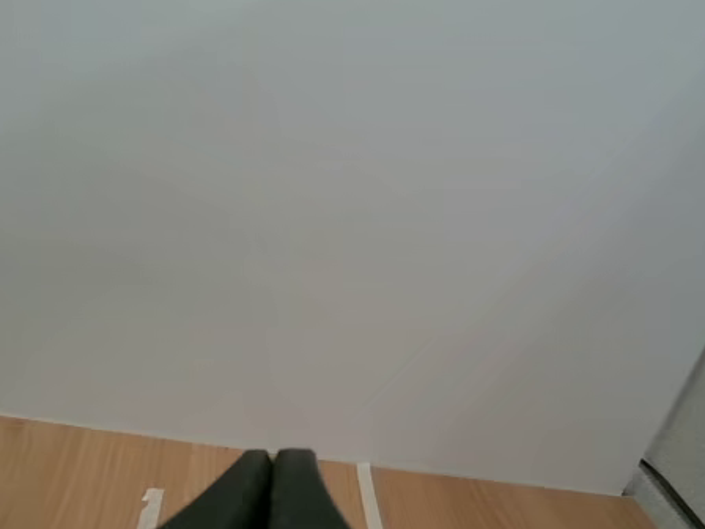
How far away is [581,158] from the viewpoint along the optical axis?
43.0 cm

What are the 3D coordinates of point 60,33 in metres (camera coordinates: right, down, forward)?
(-0.172, -0.135, 0.365)

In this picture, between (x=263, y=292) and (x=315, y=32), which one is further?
(x=263, y=292)

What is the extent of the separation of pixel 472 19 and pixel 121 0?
0.688ft

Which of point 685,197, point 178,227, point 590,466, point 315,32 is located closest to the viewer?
point 315,32

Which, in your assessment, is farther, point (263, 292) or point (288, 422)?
point (288, 422)

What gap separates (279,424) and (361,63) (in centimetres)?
28.2

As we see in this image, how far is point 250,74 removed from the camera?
15.17 inches

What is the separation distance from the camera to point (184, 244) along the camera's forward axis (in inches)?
16.63

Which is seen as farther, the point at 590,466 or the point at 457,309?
the point at 590,466

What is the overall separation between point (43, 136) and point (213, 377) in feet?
0.672

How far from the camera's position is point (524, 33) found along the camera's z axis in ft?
1.294

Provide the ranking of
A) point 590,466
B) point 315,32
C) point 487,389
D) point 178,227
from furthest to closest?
point 590,466
point 487,389
point 178,227
point 315,32

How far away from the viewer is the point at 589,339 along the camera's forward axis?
0.490 meters

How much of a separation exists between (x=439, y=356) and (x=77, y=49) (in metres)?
0.327

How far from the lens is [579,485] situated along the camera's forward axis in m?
0.552

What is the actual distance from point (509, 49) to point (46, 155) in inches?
11.86

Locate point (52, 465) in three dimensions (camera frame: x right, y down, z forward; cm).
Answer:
(-21.5, 14.4, 42.2)

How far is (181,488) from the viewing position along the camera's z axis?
43.3cm

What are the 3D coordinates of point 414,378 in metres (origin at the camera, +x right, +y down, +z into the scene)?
(0.050, 0.092, 0.486)

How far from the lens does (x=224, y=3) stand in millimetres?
369

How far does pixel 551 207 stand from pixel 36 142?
34.8 cm

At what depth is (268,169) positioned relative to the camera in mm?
409
